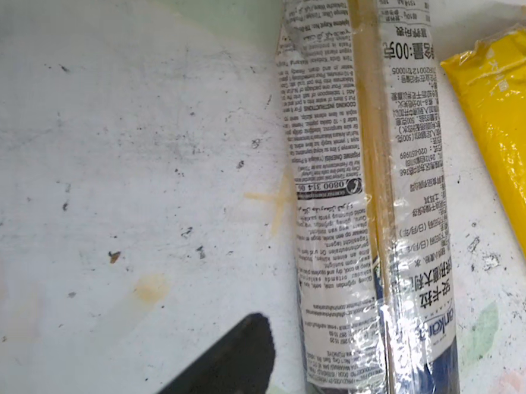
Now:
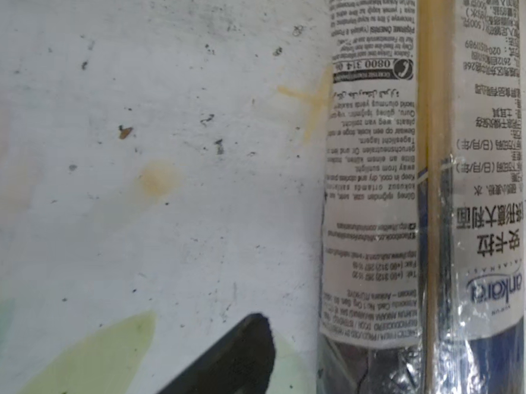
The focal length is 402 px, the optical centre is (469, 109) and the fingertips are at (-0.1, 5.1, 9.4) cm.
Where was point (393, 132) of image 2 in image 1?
[351, 234]
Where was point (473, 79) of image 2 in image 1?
[408, 181]
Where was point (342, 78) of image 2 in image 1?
[306, 196]
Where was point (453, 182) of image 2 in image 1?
[399, 261]
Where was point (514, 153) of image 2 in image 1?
[442, 224]
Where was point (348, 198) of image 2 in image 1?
[320, 287]
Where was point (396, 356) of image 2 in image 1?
[368, 390]
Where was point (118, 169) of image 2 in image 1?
[114, 287]
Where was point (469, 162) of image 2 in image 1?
[409, 244]
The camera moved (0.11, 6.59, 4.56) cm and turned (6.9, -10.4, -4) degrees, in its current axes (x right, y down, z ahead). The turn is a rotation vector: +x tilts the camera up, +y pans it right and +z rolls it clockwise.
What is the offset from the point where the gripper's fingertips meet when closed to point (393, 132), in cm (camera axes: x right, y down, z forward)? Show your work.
In image 1: (351, 234)
Lens distortion: small
With the camera's turn undone = (351, 234) rotated by (-6.9, 10.4, 4) degrees = (414, 277)
Shift in y = 277 - 132 = 145 px
Pixels from centre = 277 - 109 = 168 px
Depth = (focal length * move down - pixels from centre * move ahead) / shift = (402 * 6.59 - 168 * 4.56) / 145 = (2649.18 - 766.08) / 145 = 1883.1 / 145 = 13.0 cm
Right of the camera = (x - centre x) * depth / focal length = (393 - 469) * 13.0 / 402 = -2.5 cm
Down from the camera = (y - centre y) * depth / focal length = (132 - 109) * 13.0 / 402 = 0.7 cm
Offset = (right, down, depth) - fingertips = (-2.5, 0.7, 13.0) - (-0.1, 5.1, 9.4) = (-2.4, -4.4, 3.6) cm
Between the fingers? no
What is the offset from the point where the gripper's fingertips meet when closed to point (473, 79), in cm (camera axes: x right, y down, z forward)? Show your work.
In image 1: (408, 181)
Lens distortion: small
With the camera's turn undone = (408, 181) rotated by (-6.9, 10.4, 4) degrees = (474, 229)
Shift in y = 229 - 79 = 150 px
Pixels from centre = 229 - 109 = 120 px
Depth = (focal length * move down - pixels from centre * move ahead) / shift = (402 * 6.59 - 120 * 4.56) / 150 = (2649.18 - 547.2) / 150 = 2101.98 / 150 = 14.0 cm
Right of the camera = (x - centre x) * depth / focal length = (473 - 469) * 14.0 / 402 = 0.1 cm
Down from the camera = (y - centre y) * depth / focal length = (79 - 109) * 14.0 / 402 = -1.0 cm
Offset = (right, down, depth) - fingertips = (0.1, -1.0, 14.0) - (-0.1, 5.1, 9.4) = (0.2, -6.1, 4.6) cm
Between the fingers? no
